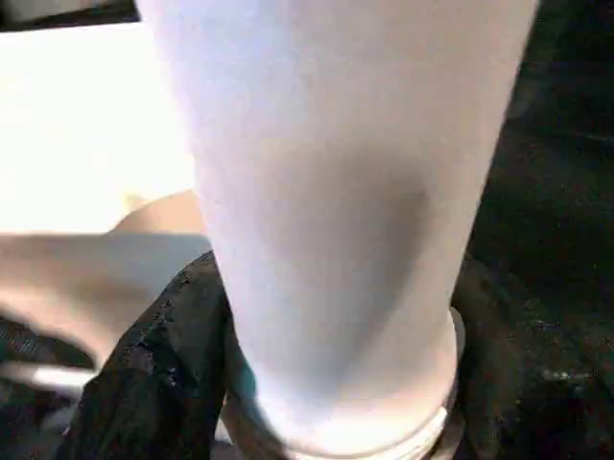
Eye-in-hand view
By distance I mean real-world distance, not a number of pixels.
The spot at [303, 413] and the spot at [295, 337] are 2 centimetres apart.
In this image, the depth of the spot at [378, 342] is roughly 6 centimetres.
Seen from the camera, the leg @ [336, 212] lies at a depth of 5 centimetres.
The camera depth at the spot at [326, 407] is 7 centimetres.
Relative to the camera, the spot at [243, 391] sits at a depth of 8 centimetres.
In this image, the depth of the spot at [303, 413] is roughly 7 centimetres.
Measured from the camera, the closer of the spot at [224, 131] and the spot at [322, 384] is the spot at [224, 131].
